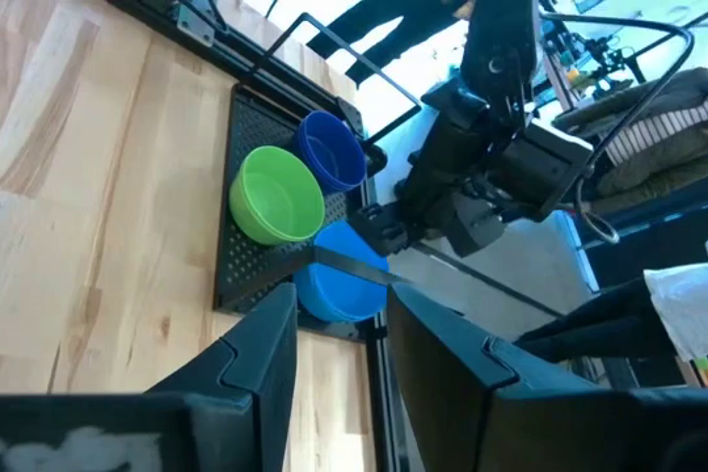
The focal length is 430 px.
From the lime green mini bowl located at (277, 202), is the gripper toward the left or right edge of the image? right
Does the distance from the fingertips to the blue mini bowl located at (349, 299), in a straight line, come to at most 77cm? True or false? True
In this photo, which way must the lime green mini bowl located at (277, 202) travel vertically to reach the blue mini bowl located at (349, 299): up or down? down
